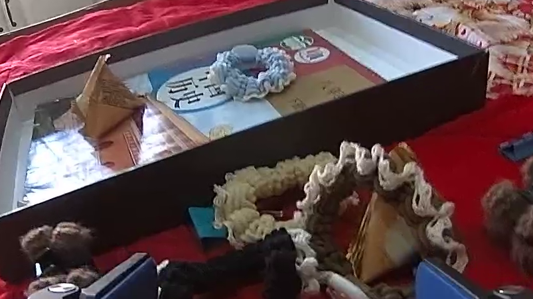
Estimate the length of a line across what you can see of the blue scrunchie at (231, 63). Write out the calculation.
Actual size ≈ 6.2 cm
Edge pixels: (210, 73), (294, 73)
Size in pixels = 294 − 210 = 84 px
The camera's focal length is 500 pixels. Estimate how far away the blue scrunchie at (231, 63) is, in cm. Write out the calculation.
Depth = focal length × actual size ÷ size in pixels = 500 × 6.2 ÷ 84 = 36.9 cm
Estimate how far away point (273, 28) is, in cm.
45.4
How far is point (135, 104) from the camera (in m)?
0.36
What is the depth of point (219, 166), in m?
0.25
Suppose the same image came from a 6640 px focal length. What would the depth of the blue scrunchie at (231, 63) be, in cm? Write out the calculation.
Depth = focal length × actual size ÷ size in pixels = 6640 × 6.2 ÷ 84 = 490.1 cm
